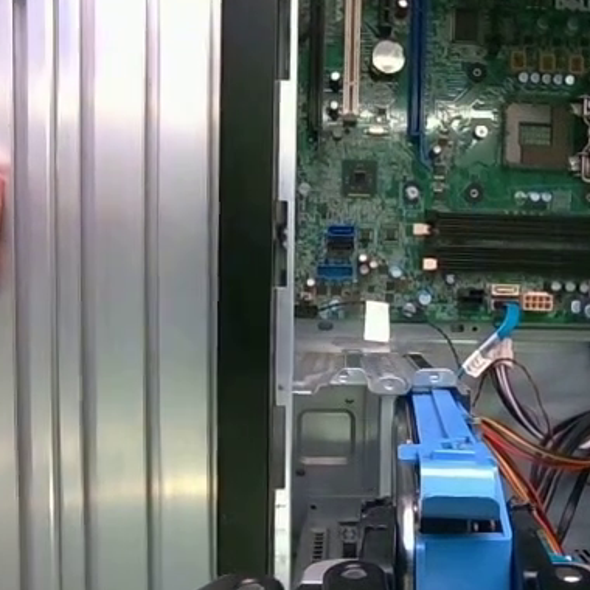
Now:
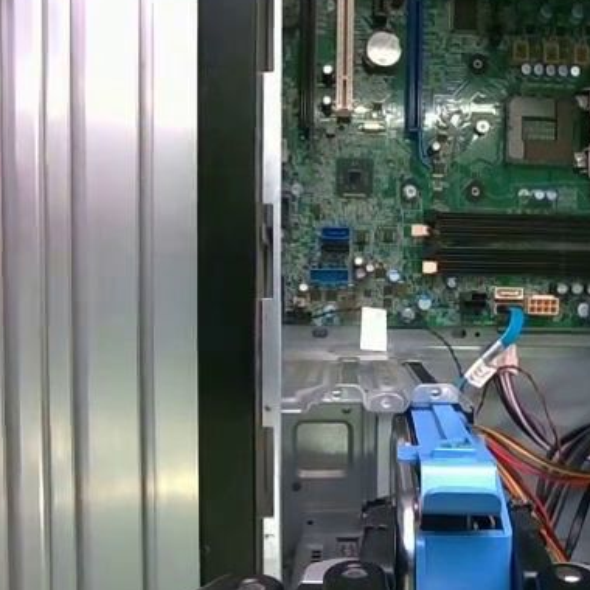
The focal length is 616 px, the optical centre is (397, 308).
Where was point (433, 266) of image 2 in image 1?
[434, 263]
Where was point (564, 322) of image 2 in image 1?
[558, 318]
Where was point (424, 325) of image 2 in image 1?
[424, 319]
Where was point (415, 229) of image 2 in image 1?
[416, 227]
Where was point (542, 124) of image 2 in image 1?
[538, 130]
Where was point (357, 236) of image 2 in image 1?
[362, 234]
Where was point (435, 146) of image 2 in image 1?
[436, 150]
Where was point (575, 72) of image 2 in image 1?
[569, 80]
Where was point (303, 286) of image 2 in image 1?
[310, 281]
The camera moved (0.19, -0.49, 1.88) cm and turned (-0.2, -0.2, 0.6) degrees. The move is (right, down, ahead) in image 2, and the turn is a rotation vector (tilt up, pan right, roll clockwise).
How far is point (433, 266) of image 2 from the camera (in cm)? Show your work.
Same point in image 1: (434, 263)
Lens distortion: small
Without the rotation = (434, 263) rotated by (0.2, 0.2, -0.6) degrees = (436, 260)
Disparity in y = 260 - 266 = -6 px, too small to triangulate
Depth by eye ≈ 34.6 cm
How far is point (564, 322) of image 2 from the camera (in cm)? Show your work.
Same point in image 1: (558, 318)
Lens distortion: small
Without the rotation = (558, 318) rotated by (0.2, 0.2, -0.6) degrees = (560, 314)
Disparity in y = 314 - 322 = -8 px, too small to triangulate
Depth by eye ≈ 37.7 cm
